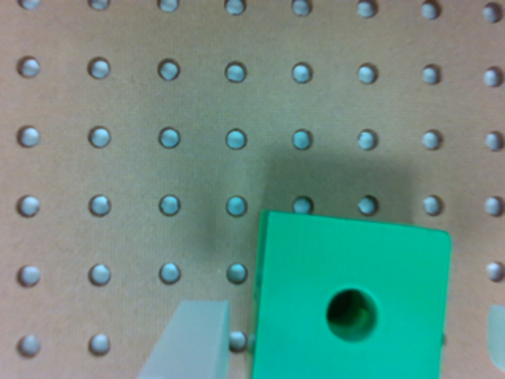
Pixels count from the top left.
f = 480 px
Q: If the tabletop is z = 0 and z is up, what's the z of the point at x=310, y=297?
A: Around 3.1 centimeters
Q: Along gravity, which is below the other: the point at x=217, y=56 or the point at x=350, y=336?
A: The point at x=217, y=56
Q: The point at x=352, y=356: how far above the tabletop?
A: Around 3.1 centimeters
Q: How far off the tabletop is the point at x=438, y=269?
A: Around 3.1 centimeters
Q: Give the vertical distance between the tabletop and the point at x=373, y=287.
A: Around 3.1 centimeters
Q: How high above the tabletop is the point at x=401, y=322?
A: Around 3.1 centimeters
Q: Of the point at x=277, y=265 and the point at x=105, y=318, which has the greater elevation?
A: The point at x=277, y=265
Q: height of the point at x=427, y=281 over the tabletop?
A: Around 3.1 centimeters
